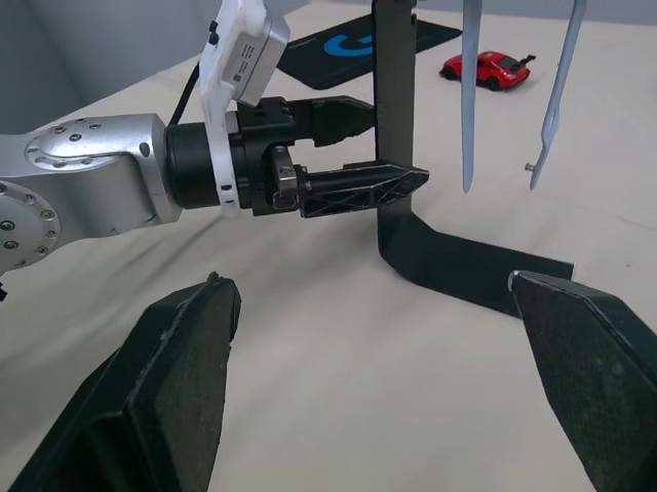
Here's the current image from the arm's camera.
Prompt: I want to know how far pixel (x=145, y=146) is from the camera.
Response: Looks like 21 centimetres.

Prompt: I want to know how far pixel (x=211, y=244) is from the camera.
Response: Looks like 34 centimetres.

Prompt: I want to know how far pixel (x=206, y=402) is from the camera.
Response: Looks like 8 centimetres.

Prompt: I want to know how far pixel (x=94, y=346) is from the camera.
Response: Looks like 28 centimetres.

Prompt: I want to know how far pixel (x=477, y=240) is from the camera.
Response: Looks like 29 centimetres.

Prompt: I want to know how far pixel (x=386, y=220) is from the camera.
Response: Looks like 28 centimetres.

